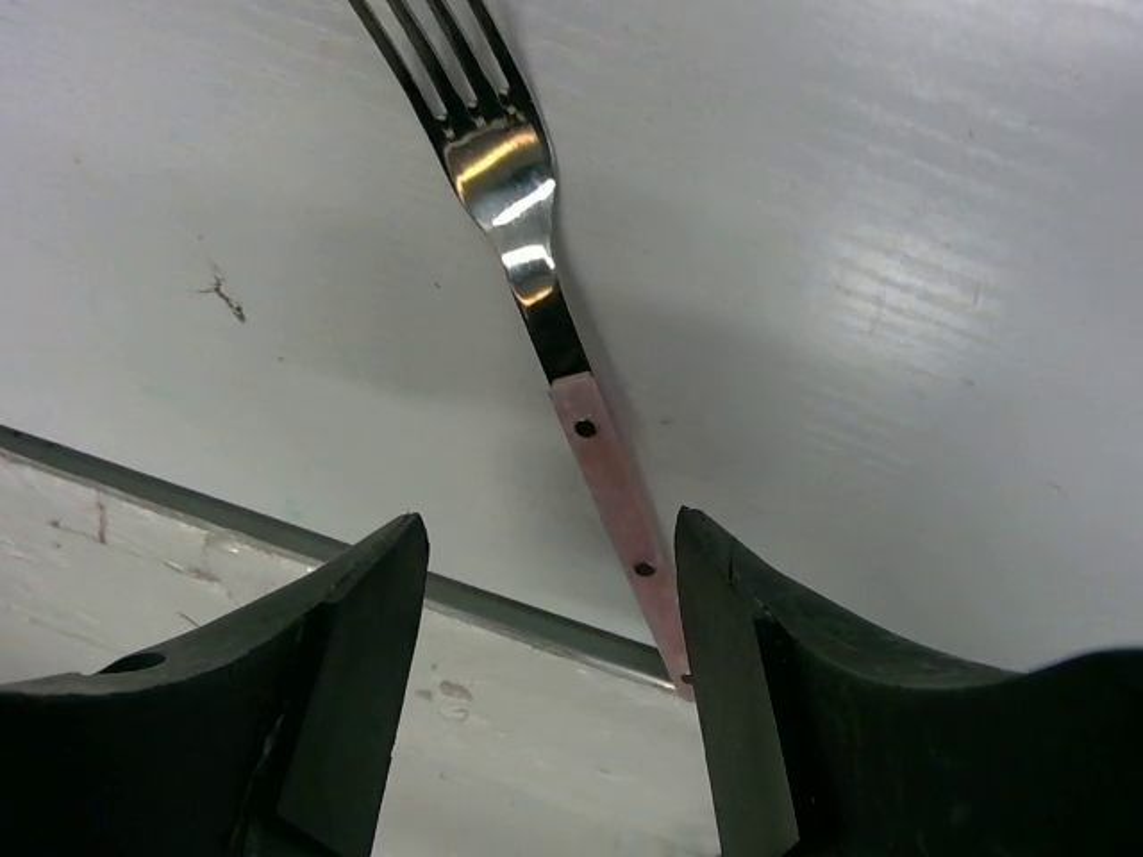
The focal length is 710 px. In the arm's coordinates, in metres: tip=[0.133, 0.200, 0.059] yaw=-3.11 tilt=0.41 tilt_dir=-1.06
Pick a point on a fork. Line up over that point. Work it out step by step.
Fork: pixel (490, 141)
Where the gripper would land: (578, 451)
Gap right in the image ≈ -0.018 m
Gap up in the image ≈ 0.072 m
Image right, in the arm's axes = (cos(yaw), sin(yaw)) = (cos(-3.11), sin(-3.11)) = (-1.000, -0.032)
Image up, in the arm's axes = (-sin(yaw), cos(yaw)) = (0.032, -1.000)
Move = gap right · image right + gap up · image up = -0.018 · (-1.000, -0.032) + 0.072 · (0.032, -1.000) = (0.020, -0.071) m
Target = tip + move = (0.133, 0.200) + (0.020, -0.071) = (0.153, 0.129) m
Distance to move = √(0.020² + (-0.071)²) = 0.074 m
Lined up to begin with (within 0.02 m)? 0.074 ≥ 0.02, so no
